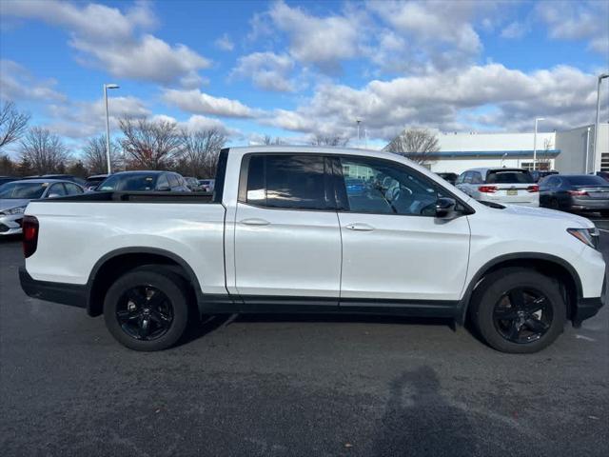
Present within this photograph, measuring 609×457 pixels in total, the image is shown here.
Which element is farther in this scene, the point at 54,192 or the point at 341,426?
the point at 54,192

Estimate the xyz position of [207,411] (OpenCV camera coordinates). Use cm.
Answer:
(-70, 134, 304)

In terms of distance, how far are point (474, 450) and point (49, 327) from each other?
4.48 metres

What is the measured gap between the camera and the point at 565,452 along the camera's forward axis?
2.58 metres

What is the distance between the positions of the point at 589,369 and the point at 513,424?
1310 millimetres

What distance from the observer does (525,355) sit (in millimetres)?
3934

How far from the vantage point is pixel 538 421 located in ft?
9.60

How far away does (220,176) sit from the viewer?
13.0 feet

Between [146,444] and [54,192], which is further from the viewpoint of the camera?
[54,192]

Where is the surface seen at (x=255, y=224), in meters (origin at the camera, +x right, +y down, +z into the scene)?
(-0.44, -0.04, 3.73)

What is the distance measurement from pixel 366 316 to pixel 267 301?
154 centimetres

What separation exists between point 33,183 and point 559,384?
12.4 m

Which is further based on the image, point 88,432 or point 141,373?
point 141,373

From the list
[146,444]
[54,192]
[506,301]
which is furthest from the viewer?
[54,192]

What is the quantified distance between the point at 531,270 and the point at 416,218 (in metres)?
1.21

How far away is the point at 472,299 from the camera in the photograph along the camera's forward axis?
157 inches

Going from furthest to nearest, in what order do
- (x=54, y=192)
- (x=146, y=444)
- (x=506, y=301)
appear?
(x=54, y=192), (x=506, y=301), (x=146, y=444)

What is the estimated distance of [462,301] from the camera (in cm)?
383

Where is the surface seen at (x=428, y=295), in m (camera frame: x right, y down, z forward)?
(1.14, 0.62, 3.83)

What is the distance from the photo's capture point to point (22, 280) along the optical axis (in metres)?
4.04

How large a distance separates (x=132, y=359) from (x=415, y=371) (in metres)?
2.59

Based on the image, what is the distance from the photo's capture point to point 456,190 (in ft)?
12.7

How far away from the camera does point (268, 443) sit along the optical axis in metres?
2.68
